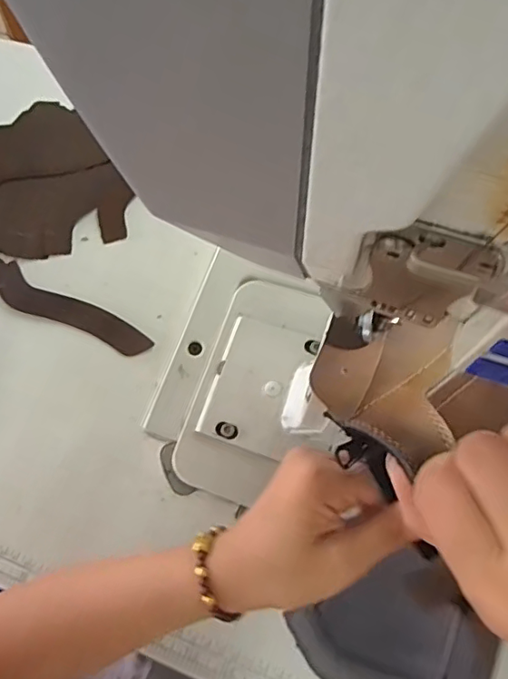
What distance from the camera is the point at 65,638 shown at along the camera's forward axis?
0.288m

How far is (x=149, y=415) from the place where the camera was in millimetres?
440

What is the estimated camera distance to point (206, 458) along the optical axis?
0.421m

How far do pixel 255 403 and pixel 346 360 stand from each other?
0.182 m

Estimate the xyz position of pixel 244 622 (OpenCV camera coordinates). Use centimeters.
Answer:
(-0.8, 19.1, 37.7)

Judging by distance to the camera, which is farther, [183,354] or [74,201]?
[74,201]

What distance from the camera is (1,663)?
0.285 meters

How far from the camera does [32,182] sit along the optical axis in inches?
20.93

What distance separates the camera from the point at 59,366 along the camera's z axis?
45.7cm

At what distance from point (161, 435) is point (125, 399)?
1.69 inches

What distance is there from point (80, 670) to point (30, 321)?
0.288 metres

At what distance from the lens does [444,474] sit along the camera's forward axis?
0.187m

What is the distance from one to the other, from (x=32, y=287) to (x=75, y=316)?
0.052 meters

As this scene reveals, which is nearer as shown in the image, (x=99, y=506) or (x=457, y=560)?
(x=457, y=560)

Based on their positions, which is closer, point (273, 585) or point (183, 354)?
point (273, 585)

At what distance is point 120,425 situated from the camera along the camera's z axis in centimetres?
43.8

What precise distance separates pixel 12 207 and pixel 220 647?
0.423 metres

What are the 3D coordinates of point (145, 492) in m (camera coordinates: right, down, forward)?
(-0.083, 0.116, 0.418)

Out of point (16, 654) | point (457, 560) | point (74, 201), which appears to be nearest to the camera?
point (457, 560)

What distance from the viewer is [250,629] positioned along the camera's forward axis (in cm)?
37.6

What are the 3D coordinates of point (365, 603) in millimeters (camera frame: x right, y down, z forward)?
(72, 174, 374)

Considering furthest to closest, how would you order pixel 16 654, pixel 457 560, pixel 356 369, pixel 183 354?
1. pixel 183 354
2. pixel 16 654
3. pixel 356 369
4. pixel 457 560

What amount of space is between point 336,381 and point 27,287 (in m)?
0.348
